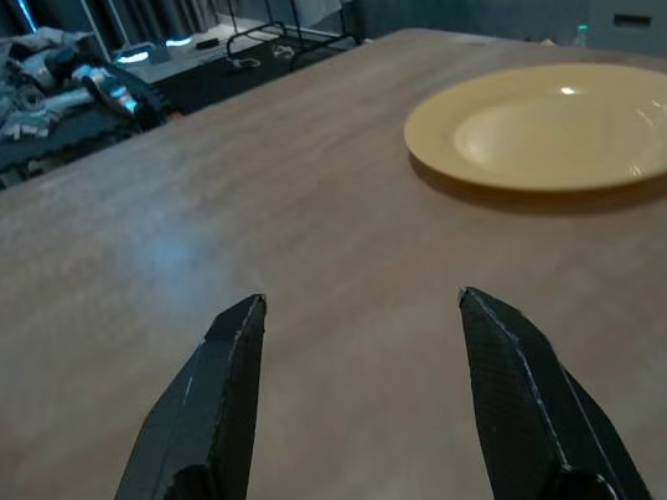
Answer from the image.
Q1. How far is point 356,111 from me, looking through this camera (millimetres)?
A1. Depth: 487mm.

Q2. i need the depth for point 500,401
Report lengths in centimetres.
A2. Approximately 8.7cm.

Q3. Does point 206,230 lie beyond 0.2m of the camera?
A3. Yep.

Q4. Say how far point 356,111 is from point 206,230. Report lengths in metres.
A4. 0.208m

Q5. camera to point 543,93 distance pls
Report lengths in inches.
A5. Close to 16.1in.

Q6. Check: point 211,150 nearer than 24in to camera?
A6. Yep.

